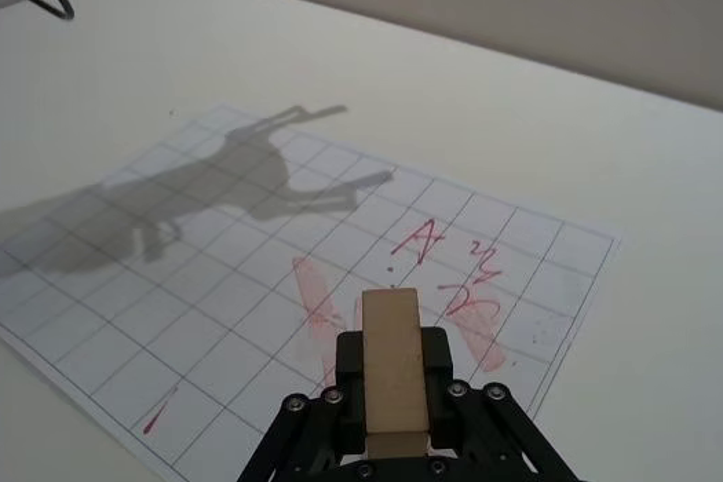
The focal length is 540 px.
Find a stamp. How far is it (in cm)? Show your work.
Pixel: (391, 358)
Opposite edges: (364, 374), (423, 371)
Apparent size = √((423 - 364)² + (374 - 371)²) = 59 px
Physical size ≈ 1.7 cm
Distance from the camera = focal length · physical size / apparent size = 540 · 1.7 / 59 = 15.6 cm
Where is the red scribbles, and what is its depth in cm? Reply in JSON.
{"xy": [428, 241], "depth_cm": 27.3}
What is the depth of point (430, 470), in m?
0.107
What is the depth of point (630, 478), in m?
0.184
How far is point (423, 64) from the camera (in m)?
0.419
